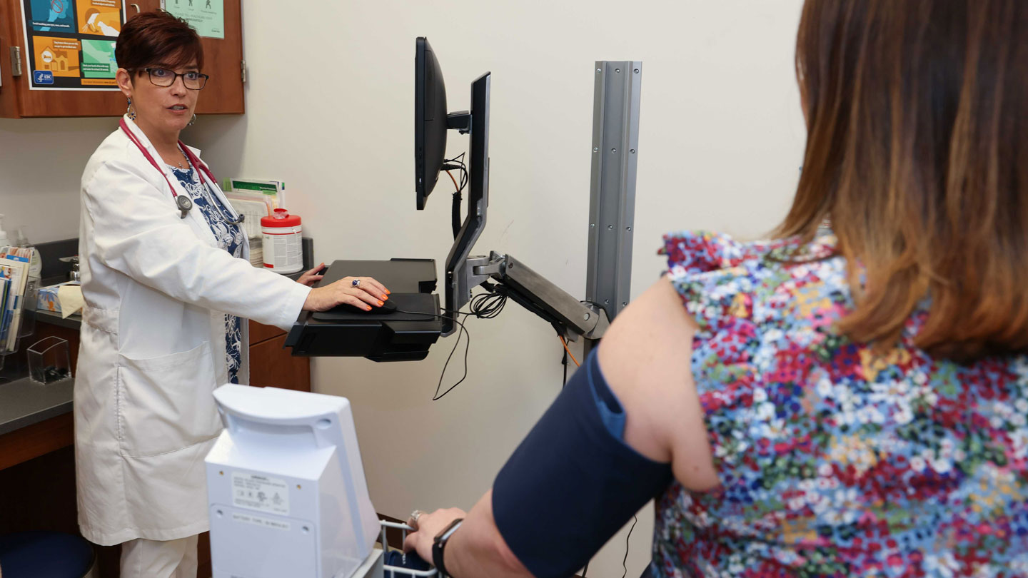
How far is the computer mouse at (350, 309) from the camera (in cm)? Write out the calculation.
Endpoints: (331, 311), (396, 305)
Real span ≈ 12.8 cm
Span in pixels = sqrt((396 - 331)^2 + (311 - 305)^2) = 65 px
Focal length ≈ 740 px
Distance = focal length * real span / span in pixels = 740 * 12.8 / 65 = 145.7 cm
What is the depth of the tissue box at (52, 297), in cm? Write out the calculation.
Endpoints: (37, 303), (82, 294)
Real span ≈ 12.9 cm
Span in pixels = sqrt((82 - 37)^2 + (303 - 294)^2) = 46 px
Distance = focal length * real span / span in pixels = 740 * 12.9 / 46 = 207.5 cm
